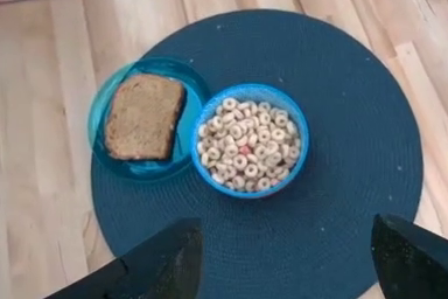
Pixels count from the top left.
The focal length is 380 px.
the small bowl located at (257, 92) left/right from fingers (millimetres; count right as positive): -10
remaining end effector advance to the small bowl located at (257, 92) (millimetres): 306
